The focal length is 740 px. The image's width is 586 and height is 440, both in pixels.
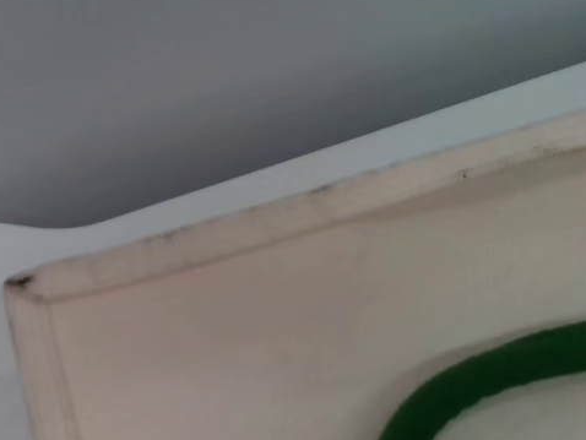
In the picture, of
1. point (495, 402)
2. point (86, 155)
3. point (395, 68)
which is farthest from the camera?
point (395, 68)

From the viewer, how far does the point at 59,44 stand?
0.268 m

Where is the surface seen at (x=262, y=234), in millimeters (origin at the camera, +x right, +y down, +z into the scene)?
(-12, 6, 294)

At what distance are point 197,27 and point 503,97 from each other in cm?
14.5

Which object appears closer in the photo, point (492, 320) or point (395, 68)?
point (492, 320)

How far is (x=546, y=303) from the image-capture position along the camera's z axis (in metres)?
0.291

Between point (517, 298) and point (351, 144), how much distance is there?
3.86 inches

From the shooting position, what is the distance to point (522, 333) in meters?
0.285

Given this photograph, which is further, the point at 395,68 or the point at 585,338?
the point at 395,68

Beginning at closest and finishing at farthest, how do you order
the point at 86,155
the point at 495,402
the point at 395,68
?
the point at 495,402 → the point at 86,155 → the point at 395,68

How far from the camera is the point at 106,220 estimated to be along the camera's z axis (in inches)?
13.66

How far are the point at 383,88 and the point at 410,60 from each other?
0.059 ft

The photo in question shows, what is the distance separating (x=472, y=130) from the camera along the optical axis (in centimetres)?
34.1

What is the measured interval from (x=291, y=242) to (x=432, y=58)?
131mm

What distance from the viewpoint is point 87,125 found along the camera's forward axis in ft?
0.989

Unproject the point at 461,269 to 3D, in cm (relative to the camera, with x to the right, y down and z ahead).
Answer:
(6.5, 1.9, 29.6)

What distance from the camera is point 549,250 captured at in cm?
30.1

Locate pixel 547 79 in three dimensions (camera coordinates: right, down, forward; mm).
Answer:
(116, -65, 355)

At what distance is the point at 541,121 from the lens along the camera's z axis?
332 mm

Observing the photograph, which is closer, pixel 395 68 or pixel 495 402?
pixel 495 402

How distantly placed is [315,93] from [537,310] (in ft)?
0.452

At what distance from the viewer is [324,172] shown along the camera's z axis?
1.082 ft
